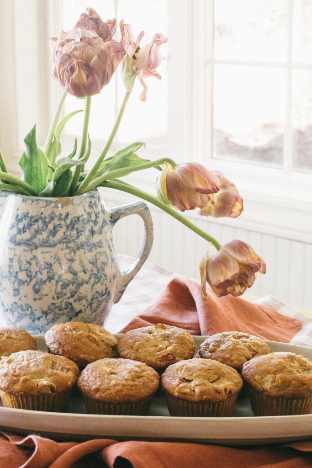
Q: For this image, determine the depth of the muffin located at (118, 387). [cm] Number only.
A: 86.8
Q: What's your best estimate of how long the muffin located at (118, 387) is? [cm] Number only.
A: 7.4
Q: Would you mind estimating how wide the tulip stem located at (162, 207) is? [cm] Number only.
A: 0.6
Q: Give me the depth of the pleated baking cup located at (201, 407). [cm] Number only.
A: 87.2
